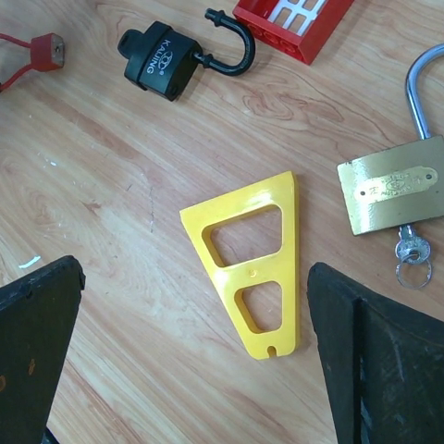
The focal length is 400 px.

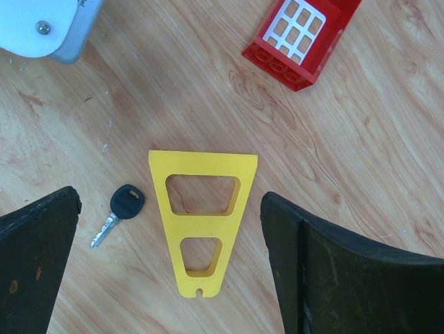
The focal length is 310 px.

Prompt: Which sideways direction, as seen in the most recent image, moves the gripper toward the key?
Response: left

